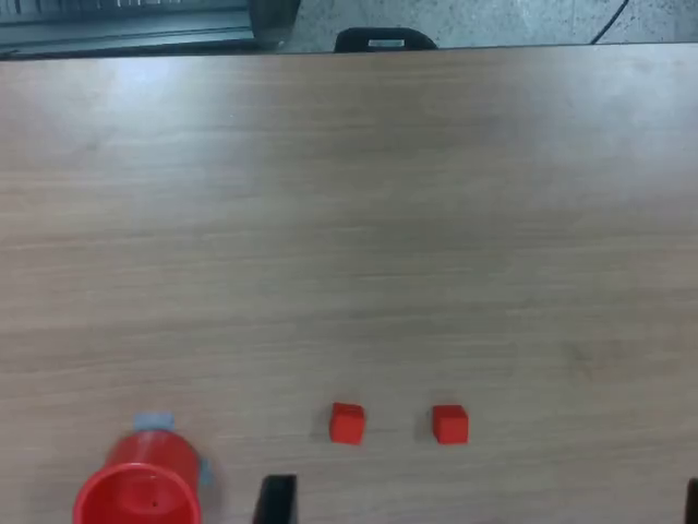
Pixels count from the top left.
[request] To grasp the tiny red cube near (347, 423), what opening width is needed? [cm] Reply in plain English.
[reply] A gripper closing on the tiny red cube near (347, 423) needs an opening of about 3.0 cm.
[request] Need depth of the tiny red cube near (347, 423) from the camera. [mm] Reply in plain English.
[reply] Looking through the camera, the tiny red cube near (347, 423) is about 569 mm away.
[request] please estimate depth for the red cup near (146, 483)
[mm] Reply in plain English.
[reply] The red cup near (146, 483) is at a depth of 578 mm.
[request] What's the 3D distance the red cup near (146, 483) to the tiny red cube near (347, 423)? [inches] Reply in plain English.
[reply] The straight-line distance between the red cup near (146, 483) and the tiny red cube near (347, 423) is 7.1 in.
